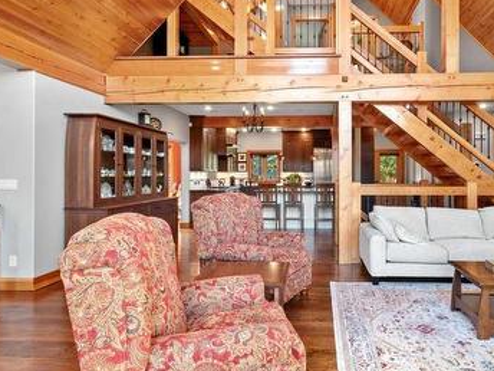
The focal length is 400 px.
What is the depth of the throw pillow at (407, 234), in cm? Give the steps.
Edge pixels: (394, 224), (425, 242)
Actual span ≈ 38.8 cm
Apparent span = √((425 - 394)² + (242 - 224)²) = 36 px
Depth = focal length · actual span / apparent span = 400 · 38.8 / 36 = 431.1 cm
